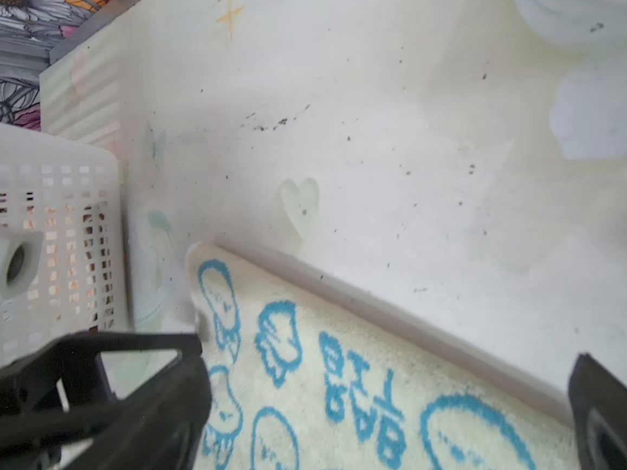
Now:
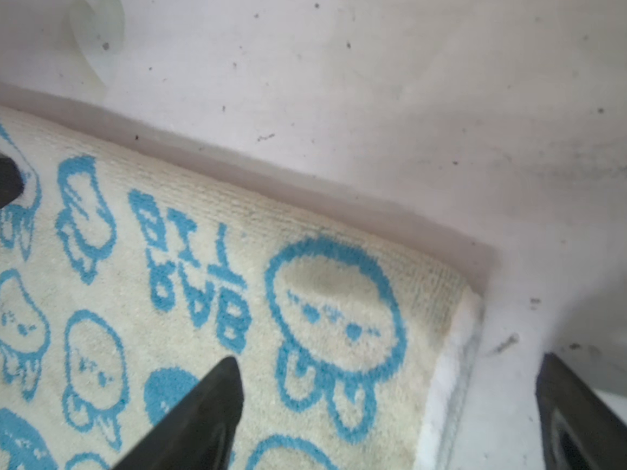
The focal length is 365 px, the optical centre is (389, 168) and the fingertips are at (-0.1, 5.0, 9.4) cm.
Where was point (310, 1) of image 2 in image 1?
[455, 199]
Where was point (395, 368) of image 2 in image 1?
out of view
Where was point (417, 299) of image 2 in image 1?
[552, 463]
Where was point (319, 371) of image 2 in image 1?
out of view
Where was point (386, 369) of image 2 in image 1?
out of view
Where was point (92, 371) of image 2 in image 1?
[272, 460]
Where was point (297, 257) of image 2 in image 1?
[449, 408]
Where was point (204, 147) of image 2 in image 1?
[371, 291]
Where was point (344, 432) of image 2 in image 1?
out of view
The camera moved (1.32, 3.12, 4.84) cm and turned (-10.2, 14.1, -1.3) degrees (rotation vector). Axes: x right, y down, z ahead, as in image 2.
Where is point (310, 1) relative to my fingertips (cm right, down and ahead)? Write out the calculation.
In image 1: (455, 199)
Lens distortion: small, but non-square pixels can throw off triangulation
Depth by eye ≈ 10.8 cm
Right of the camera ≈ -2.3 cm
Down from the camera ≈ -4.6 cm
Offset = (right, down, depth) − fingertips = (-2.3, -4.6, 10.8) − (-0.1, 5.0, 9.4) = (-2.2, -9.6, 1.4) cm
If I closed now, would that point be between the fingertips? no
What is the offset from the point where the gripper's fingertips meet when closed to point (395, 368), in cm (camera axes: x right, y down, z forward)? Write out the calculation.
In image 1: out of view, so can't triangulate
Depth by eye ≈ 10.9 cm
Right of the camera ≈ 0.2 cm
Down from the camera ≈ 5.6 cm
Offset = (right, down, depth) − fingertips = (0.2, 5.6, 10.9) − (-0.1, 5.0, 9.4) = (0.3, 0.6, 1.5) cm
If I closed now, would that point be between the fingertips? maybe
